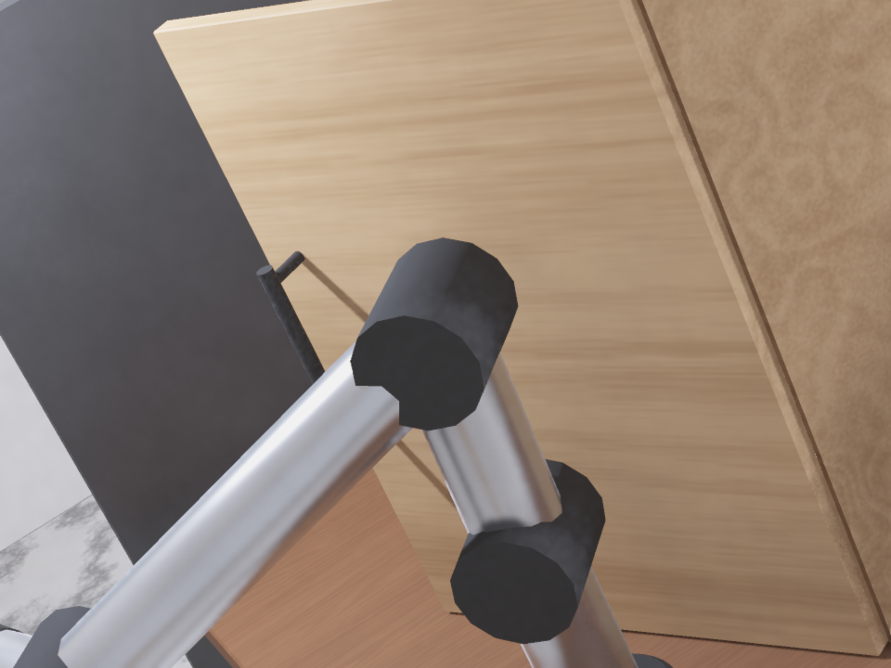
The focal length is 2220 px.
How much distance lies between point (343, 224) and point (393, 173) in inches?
2.62

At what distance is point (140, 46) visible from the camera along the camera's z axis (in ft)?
5.393

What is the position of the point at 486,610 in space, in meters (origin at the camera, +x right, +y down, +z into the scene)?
(0.023, 0.154, 1.241)

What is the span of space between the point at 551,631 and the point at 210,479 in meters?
0.582

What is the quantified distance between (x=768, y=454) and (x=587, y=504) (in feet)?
0.348

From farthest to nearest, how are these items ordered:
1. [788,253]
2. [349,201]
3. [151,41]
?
[151,41]
[349,201]
[788,253]

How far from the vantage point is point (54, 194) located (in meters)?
1.646

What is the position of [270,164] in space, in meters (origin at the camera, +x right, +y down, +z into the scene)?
(-0.105, -0.102, 1.336)

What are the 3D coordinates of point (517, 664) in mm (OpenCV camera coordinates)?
(47, 214, 1440)

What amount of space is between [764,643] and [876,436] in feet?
0.548

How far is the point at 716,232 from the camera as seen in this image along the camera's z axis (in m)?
1.174

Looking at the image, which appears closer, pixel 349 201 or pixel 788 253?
pixel 788 253

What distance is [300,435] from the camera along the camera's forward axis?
3.889 feet

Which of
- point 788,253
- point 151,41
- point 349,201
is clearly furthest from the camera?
point 151,41

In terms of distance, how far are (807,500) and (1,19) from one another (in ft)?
2.300

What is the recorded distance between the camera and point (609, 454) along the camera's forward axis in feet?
4.344

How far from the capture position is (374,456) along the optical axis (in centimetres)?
119.3

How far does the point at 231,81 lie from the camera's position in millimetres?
1310

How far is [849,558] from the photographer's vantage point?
1275 mm

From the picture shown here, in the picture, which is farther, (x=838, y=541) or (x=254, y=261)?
(x=254, y=261)

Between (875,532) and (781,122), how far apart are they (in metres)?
0.257

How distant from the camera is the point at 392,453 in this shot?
1.444 metres

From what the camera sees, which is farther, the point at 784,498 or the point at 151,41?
the point at 151,41
